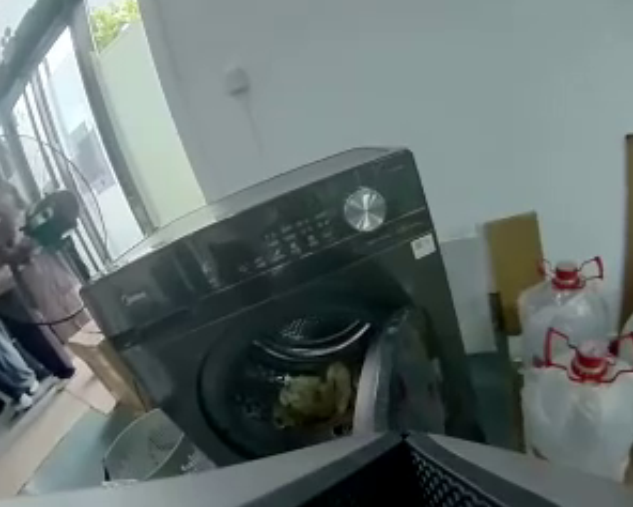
The depth gap between the machine @ (294, 309) and the farther spot at pixel (272, 108) is 27 inches.
Out of the spot at pixel (616, 330) and the spot at pixel (627, 200), closest to the camera is the spot at pixel (627, 200).
distance from the machine @ (294, 309) to the spot at pixel (445, 202) is roughly 31 inches
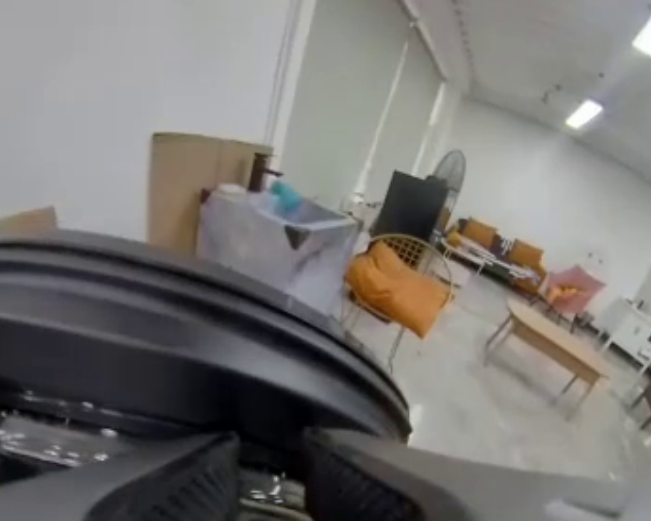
The depth gap between the spot at pixel (265, 184) and the farther spot at pixel (478, 336) is 46 inches.
Out of the spot at pixel (287, 65) and the spot at pixel (208, 59), closest to the camera is the spot at pixel (208, 59).
distance from the spot at pixel (265, 184) to the spot at pixel (208, 59) is roughly 22 inches
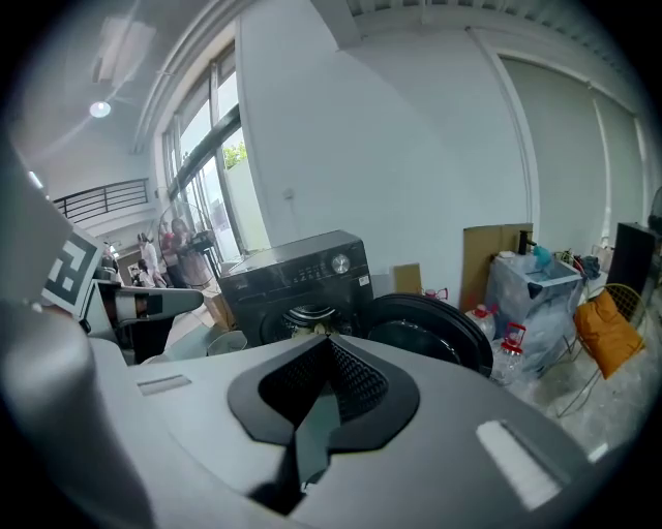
The depth gap between the spot at pixel (368, 152) and the farther spot at pixel (273, 181) is 13 inches.
Out of the machine @ (300, 283) and the spot at pixel (262, 208), closest to the camera is the machine @ (300, 283).
distance from the spot at pixel (368, 152) to the spot at pixel (273, 181) is roughly 34 inches
